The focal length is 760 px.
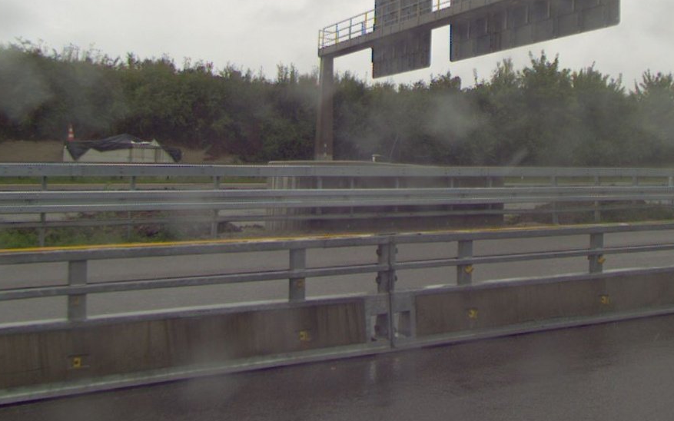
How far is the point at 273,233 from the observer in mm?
11924

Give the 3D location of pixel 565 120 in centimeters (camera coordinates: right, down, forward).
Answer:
(1535, -581, 5011)

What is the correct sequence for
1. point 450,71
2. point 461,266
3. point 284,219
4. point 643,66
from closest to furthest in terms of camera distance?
point 461,266
point 284,219
point 450,71
point 643,66

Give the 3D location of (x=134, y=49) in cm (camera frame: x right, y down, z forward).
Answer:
(-1202, -925, 4478)

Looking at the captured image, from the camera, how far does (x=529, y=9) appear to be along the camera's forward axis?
2793 centimetres

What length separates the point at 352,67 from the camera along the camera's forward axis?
152ft

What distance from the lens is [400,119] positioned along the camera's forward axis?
144 feet

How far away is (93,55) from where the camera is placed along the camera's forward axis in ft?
125

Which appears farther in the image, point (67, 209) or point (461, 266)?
point (67, 209)

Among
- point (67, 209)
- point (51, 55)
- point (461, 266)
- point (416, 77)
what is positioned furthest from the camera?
point (416, 77)

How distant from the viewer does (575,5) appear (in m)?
26.0

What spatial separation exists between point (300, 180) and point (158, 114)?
27997 mm

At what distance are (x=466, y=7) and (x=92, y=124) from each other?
1959 cm

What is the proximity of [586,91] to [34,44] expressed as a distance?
36162 millimetres

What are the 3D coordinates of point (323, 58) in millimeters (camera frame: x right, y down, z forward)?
(-740, -7964, 40727)

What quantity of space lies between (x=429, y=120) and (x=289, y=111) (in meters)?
8.73

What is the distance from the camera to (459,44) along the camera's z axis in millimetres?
31920

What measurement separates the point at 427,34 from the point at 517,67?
66.6ft

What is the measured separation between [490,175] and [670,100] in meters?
46.7

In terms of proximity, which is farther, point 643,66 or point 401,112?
point 643,66

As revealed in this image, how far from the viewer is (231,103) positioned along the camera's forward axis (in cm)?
4104

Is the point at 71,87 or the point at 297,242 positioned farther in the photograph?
the point at 71,87

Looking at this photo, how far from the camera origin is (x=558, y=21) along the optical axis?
26687 mm
